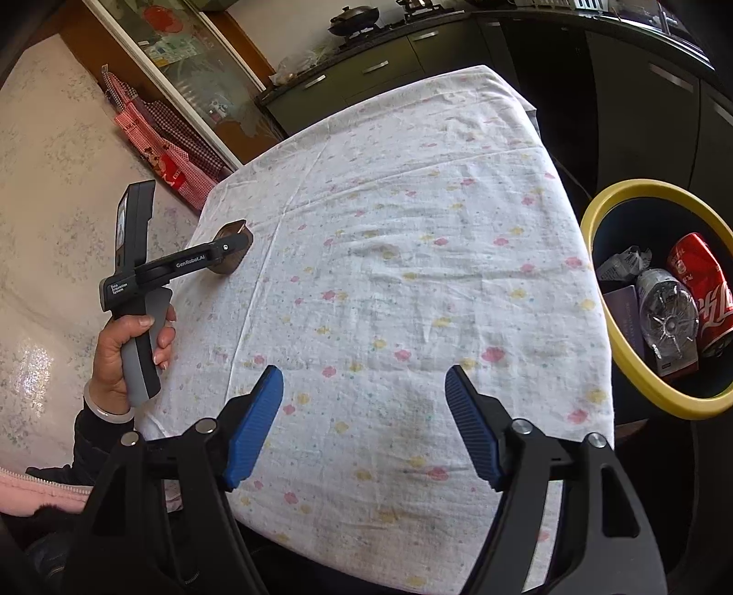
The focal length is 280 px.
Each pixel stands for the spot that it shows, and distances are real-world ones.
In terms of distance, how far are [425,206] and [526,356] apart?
0.460 feet

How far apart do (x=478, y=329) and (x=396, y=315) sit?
53 mm

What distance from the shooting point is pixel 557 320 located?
121mm

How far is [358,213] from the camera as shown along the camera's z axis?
0.249 m

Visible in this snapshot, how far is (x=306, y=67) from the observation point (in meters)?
1.261

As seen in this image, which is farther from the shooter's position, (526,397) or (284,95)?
(284,95)

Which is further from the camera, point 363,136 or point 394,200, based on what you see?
point 363,136

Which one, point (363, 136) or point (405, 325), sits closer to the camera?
point (405, 325)

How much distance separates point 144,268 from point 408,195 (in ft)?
0.794

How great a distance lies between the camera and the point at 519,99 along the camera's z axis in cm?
32.8

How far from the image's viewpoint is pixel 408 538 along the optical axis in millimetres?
98

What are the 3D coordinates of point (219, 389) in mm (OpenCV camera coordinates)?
(-126, 79, 216)

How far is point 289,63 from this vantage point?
1.249 m

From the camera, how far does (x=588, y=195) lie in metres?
0.795

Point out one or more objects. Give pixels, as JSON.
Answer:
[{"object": "red can", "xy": [701, 289]}, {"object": "yellow-rimmed bin", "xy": [609, 202]}, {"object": "tray", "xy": [230, 260]}]

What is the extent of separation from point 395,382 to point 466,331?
0.158 feet

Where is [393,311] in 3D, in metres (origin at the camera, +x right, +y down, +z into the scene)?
(0.019, 0.007, 0.175)

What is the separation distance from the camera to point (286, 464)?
151 millimetres
